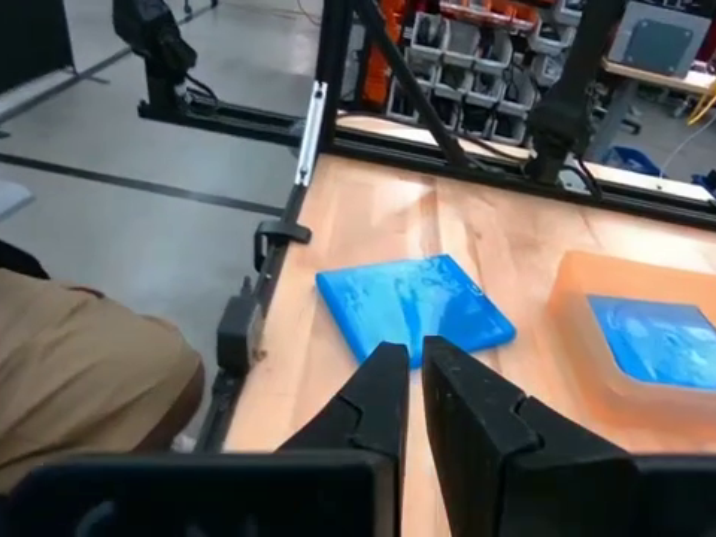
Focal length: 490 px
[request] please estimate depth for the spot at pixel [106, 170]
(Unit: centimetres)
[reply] 213.4 centimetres
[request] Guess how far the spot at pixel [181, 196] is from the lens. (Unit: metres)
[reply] 2.072 metres
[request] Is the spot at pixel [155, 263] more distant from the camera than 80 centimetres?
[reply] Yes
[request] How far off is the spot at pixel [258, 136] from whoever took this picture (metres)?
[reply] 0.757 metres
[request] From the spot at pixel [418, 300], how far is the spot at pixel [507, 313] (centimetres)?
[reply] 10.8 centimetres
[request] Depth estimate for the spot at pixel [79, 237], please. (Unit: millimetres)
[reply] 1762 millimetres
